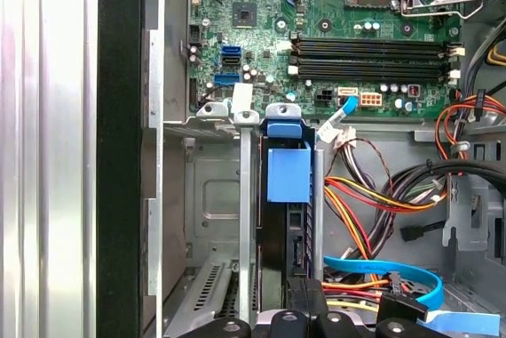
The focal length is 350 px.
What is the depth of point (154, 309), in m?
0.161
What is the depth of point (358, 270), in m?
0.218
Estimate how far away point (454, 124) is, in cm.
31.1
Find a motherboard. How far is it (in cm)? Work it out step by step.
Location: (296, 19)
Edges: (189, 29), (460, 29)
Size in the image = 460 - 189 = 271 px
Actual size: about 24.3 cm
Depth = focal length * actual size / size in the image = 350 * 24.3 / 271 = 31.4 cm
